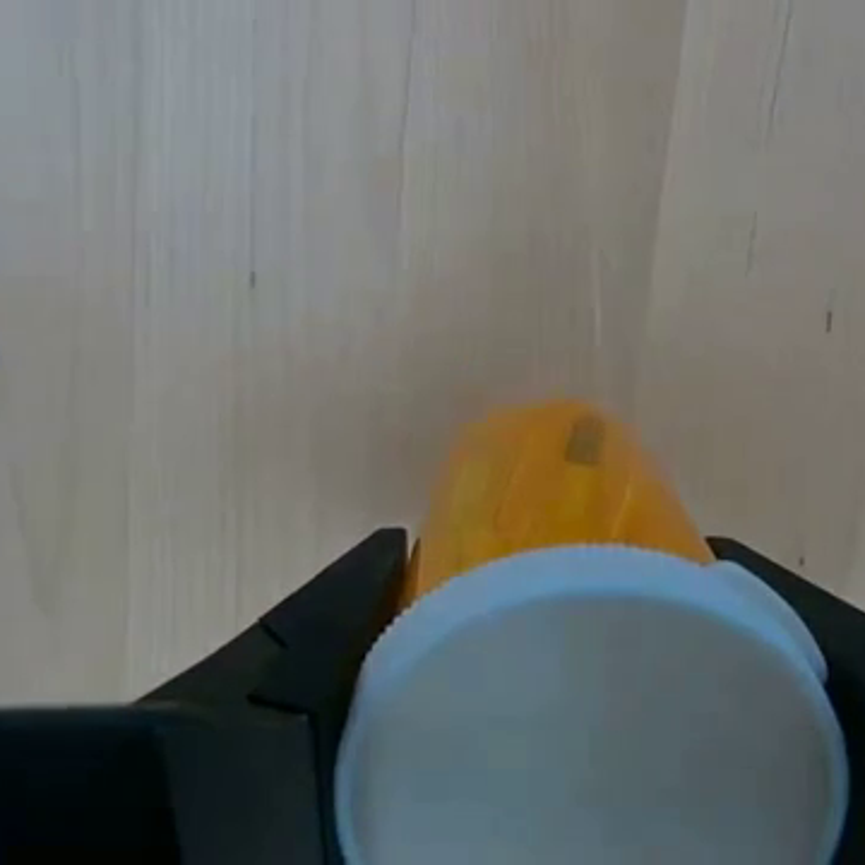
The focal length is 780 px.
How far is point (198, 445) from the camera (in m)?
0.147
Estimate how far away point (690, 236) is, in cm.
14.1
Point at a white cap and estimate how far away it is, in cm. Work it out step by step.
Pixel: (592, 717)
Edge pixels: (354, 705), (827, 705)
Size in the image = 827 - 354 = 473 px
Physical size ≈ 3.7 cm
Distance from the camera = focal length × physical size / size in the image = 780 × 3.7 / 473 = 6.1 cm
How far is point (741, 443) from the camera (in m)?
0.148
